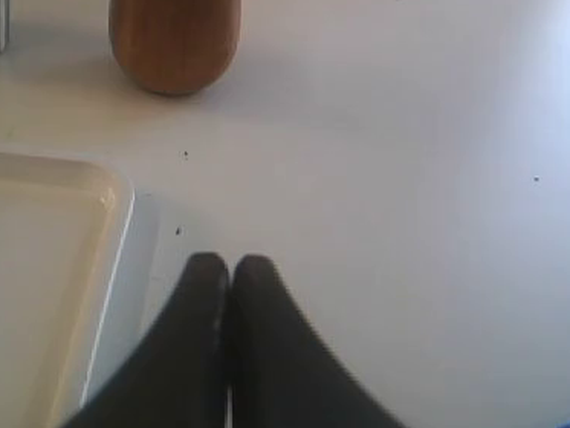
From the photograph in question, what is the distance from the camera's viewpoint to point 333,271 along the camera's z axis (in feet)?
1.135

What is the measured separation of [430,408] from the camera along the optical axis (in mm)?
300

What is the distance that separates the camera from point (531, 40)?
0.546 meters

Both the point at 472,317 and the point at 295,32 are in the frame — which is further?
the point at 295,32

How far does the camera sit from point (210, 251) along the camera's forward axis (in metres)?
0.343

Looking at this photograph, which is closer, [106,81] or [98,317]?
[98,317]

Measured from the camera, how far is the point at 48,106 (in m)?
0.411

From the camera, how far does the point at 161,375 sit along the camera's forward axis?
0.084 meters

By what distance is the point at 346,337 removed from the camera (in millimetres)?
320

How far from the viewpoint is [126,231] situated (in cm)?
33.9

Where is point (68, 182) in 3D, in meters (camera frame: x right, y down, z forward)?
(-0.105, -0.015, 0.359)

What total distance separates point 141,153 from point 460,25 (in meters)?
0.281

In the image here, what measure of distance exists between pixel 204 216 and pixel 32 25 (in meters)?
0.211

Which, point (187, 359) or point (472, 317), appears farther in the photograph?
point (472, 317)

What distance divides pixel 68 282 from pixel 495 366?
178mm

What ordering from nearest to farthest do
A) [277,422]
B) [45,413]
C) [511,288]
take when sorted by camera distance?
1. [277,422]
2. [45,413]
3. [511,288]

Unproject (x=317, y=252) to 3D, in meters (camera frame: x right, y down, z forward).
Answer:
(0.015, 0.018, 0.354)

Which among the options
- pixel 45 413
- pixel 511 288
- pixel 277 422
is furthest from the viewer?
pixel 511 288

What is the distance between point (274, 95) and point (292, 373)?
0.375 metres

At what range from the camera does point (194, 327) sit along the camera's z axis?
3.70 inches

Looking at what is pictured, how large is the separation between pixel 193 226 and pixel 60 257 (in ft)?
0.206

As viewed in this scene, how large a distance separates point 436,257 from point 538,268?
0.047m

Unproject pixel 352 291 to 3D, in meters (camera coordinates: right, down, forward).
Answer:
(0.029, 0.033, 0.339)
